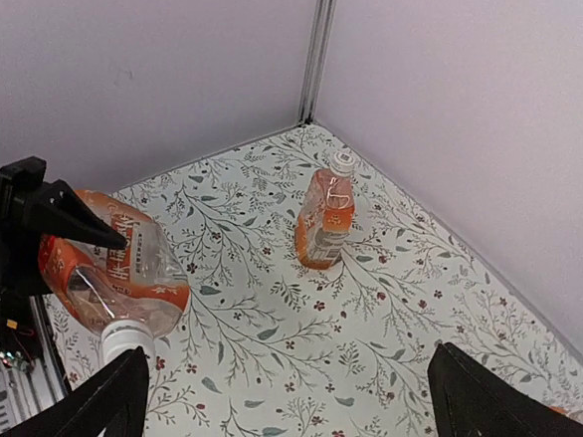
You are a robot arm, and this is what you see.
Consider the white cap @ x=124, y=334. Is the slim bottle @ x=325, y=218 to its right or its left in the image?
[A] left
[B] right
B

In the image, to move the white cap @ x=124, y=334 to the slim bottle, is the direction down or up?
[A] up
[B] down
A

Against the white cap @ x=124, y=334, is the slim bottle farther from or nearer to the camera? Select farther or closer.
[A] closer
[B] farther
B

